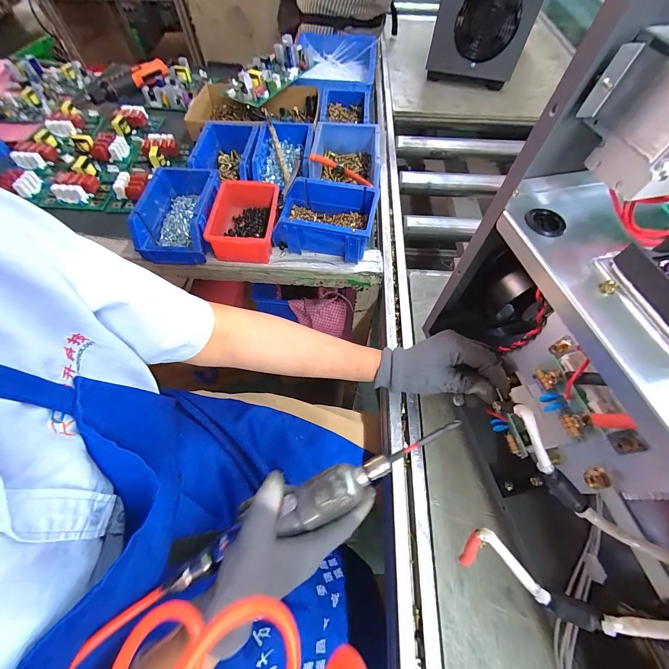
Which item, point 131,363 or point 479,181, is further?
point 479,181

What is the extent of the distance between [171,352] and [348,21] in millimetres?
1094

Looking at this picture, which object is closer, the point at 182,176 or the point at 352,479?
the point at 352,479

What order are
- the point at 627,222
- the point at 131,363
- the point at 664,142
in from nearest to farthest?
the point at 664,142, the point at 627,222, the point at 131,363

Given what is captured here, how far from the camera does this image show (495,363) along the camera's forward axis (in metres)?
0.310

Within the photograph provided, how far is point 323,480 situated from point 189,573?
0.496ft

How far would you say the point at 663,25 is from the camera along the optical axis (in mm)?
161

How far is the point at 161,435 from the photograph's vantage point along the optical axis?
0.291 meters

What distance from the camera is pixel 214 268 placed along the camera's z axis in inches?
19.13

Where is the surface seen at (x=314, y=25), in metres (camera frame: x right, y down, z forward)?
(-0.057, -0.901, 0.865)

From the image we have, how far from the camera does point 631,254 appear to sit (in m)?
0.194

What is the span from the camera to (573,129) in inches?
8.17

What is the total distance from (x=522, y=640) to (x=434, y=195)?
2.468 ft

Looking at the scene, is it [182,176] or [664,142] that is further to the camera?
[182,176]

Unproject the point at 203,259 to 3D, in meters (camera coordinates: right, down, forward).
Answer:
(-0.203, -0.116, 0.458)

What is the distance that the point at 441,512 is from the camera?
0.348 meters

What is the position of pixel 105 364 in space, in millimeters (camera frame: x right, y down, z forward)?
(-199, 26, 257)

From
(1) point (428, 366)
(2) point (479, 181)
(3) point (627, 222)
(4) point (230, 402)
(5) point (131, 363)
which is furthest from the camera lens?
(2) point (479, 181)

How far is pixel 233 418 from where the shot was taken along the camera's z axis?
1.475ft

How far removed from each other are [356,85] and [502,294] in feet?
1.988

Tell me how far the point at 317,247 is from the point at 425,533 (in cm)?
45.1

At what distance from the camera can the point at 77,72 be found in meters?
0.804

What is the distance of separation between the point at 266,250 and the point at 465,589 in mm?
491
